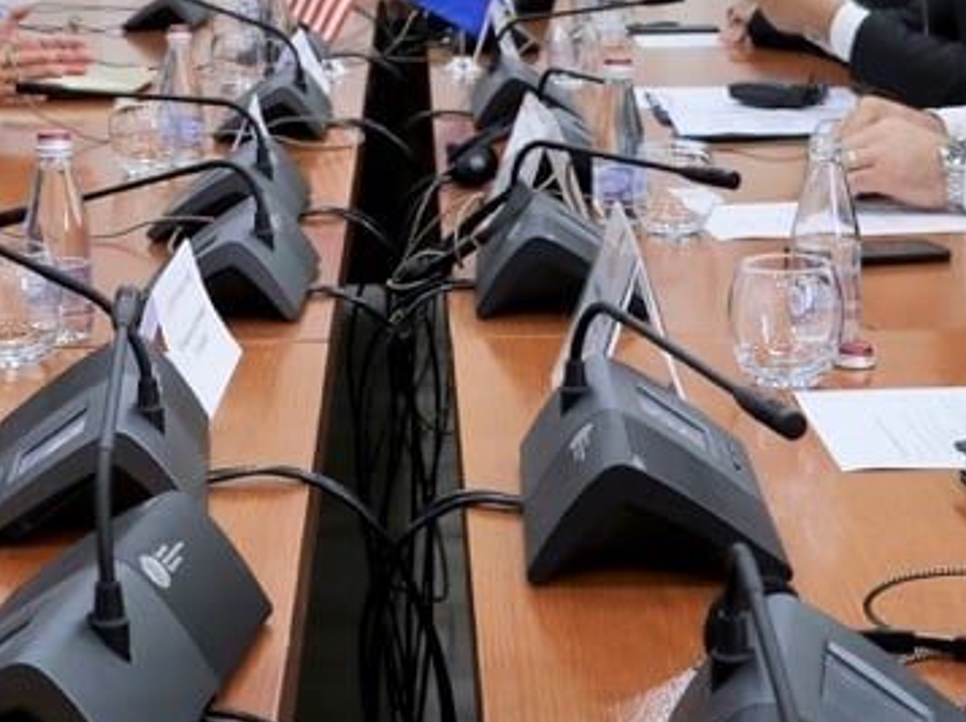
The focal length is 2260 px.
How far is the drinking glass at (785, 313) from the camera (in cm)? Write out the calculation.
Edges: (787, 252), (787, 392)
True span: about 11.5 cm
Apparent span = 392 - 252 = 140 px
Distance from the camera = focal length * true span / apparent span = 2260 * 11.5 / 140 = 185.6 cm
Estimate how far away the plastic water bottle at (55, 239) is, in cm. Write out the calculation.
Edges: (44, 132), (66, 347)
True span: about 19.6 cm
Apparent span = sqrt((66 - 44)^2 + (347 - 132)^2) = 216 px
Distance from the camera = focal length * true span / apparent span = 2260 * 19.6 / 216 = 205.1 cm
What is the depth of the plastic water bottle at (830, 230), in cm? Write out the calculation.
Edges: (823, 123), (849, 371)
True span: about 22.4 cm
Apparent span = sqrt((849 - 823)^2 + (371 - 123)^2) = 249 px
Distance from the camera = focal length * true span / apparent span = 2260 * 22.4 / 249 = 203.3 cm
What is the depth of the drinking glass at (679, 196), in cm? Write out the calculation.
Edges: (680, 138), (680, 240)
True span: about 11.3 cm
Apparent span = 240 - 138 = 102 px
Distance from the camera = focal length * true span / apparent span = 2260 * 11.3 / 102 = 250.4 cm
